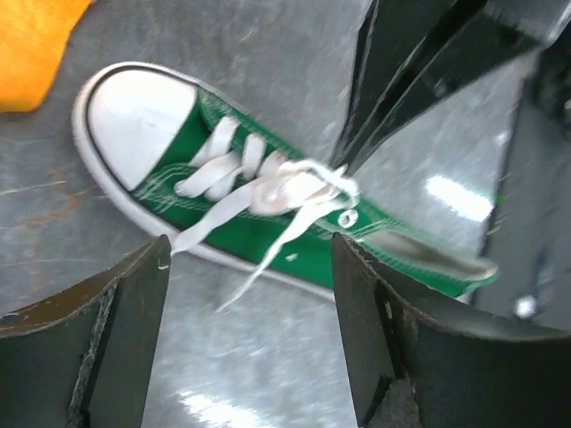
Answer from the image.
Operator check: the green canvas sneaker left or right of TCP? Left
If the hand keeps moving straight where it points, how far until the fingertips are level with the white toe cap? 9.2 cm
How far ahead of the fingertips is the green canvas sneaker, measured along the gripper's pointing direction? 6.7 cm
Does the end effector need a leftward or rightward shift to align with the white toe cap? Left
